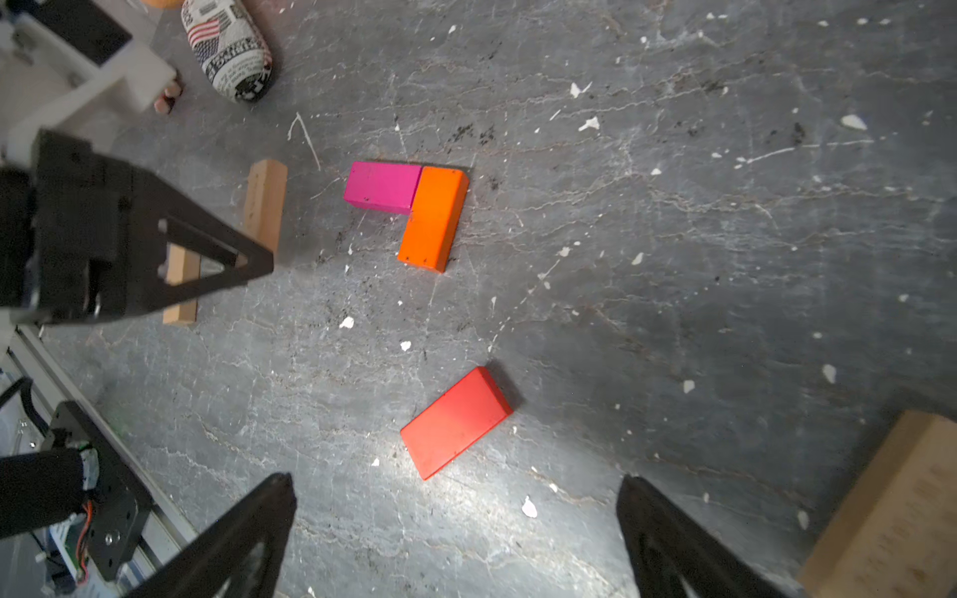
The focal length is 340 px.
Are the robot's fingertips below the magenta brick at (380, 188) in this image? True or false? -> true
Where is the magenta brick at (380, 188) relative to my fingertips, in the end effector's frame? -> left by 2.3 inches, then up by 1.9 inches, then forward by 6.9 inches
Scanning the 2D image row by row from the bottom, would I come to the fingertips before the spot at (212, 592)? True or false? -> false
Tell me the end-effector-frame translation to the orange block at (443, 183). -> left by 0.5 inches, then up by 2.2 inches, then forward by 6.2 inches
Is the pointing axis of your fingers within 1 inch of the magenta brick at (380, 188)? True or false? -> false
